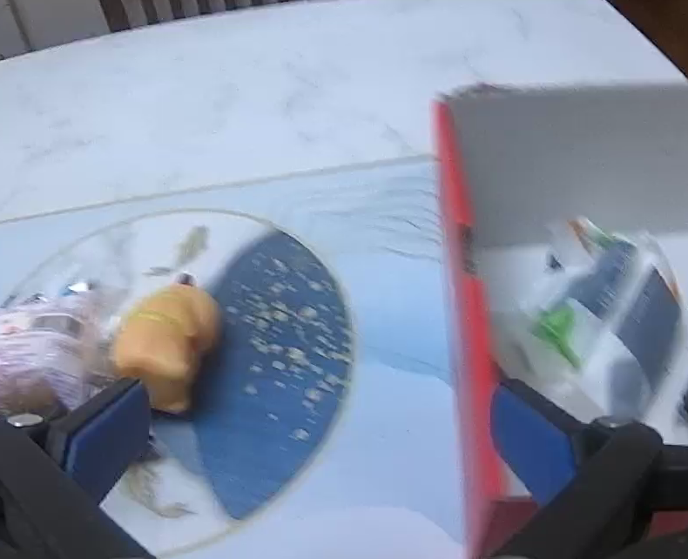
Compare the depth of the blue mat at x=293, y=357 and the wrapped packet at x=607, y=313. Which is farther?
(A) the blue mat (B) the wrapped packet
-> (A) the blue mat
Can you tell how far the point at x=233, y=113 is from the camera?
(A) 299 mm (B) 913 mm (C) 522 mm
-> (C) 522 mm
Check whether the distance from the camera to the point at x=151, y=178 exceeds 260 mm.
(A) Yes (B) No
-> (A) Yes
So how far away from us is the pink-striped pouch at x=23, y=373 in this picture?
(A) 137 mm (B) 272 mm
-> (B) 272 mm
